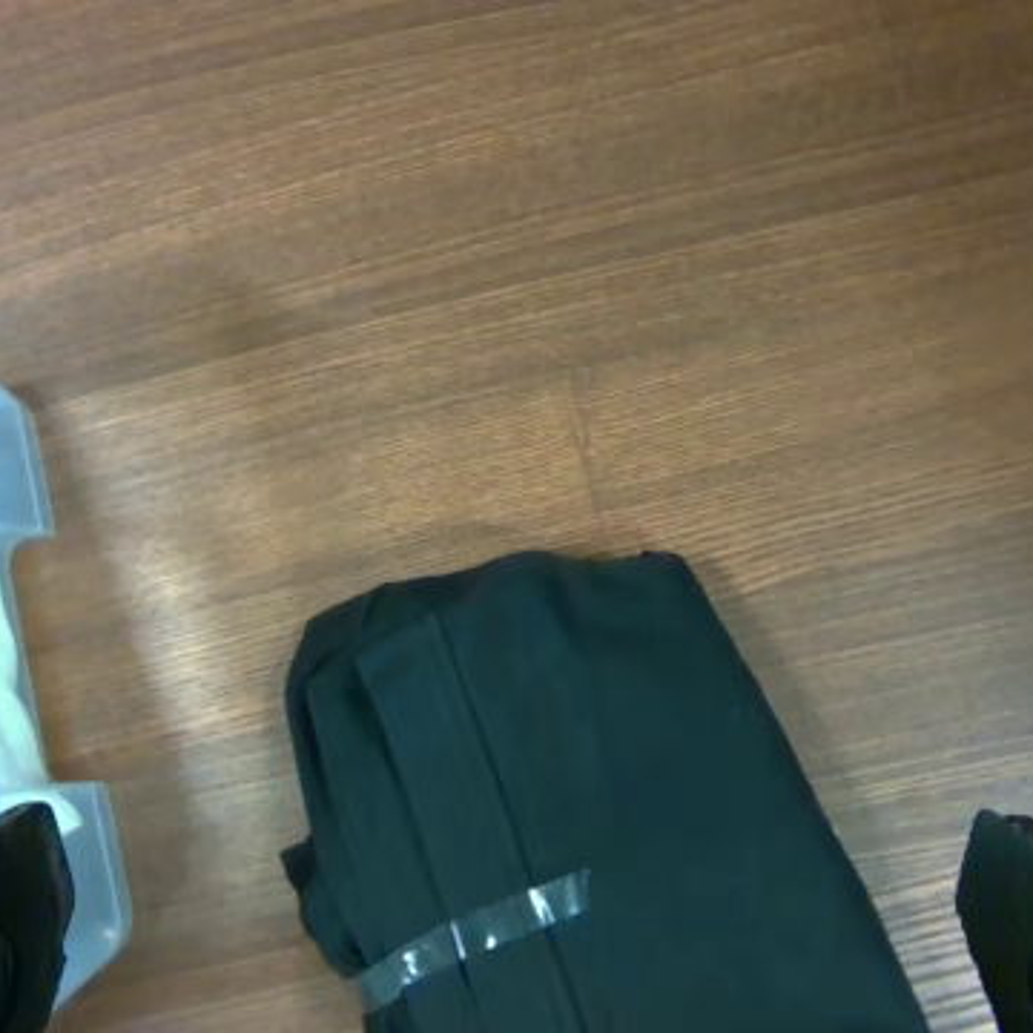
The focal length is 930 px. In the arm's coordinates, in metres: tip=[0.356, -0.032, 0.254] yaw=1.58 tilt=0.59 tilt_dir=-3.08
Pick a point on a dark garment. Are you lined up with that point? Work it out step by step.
Dark garment: pixel (535, 733)
Spot straight below the gripper: (562, 720)
Offset right in the picture ~ -0.009 m
Offset up in the picture ~ -0.004 m
Picture right, in the arm's axes = (cos(yaw), sin(yaw)) = (cos(1.58), sin(1.58)) = (-0.009, 1.000)
Picture up, in the arm's axes = (-sin(yaw), cos(yaw)) = (-1.000, -0.009)
Move = offset right * picture right + offset up * picture up = -0.009 * (-0.009, 1.000) + (-0.004) * (-1.000, -0.009) = (0.004, -0.009) m
Goal = tip + move = (0.356, -0.032) + (0.004, -0.009) = (0.360, -0.041) m
Length of the move = sqrt(0.004**2 + (-0.009)**2) = 0.010 m
Lined up (within 0.02 m)? 0.010 < 0.02, so yes
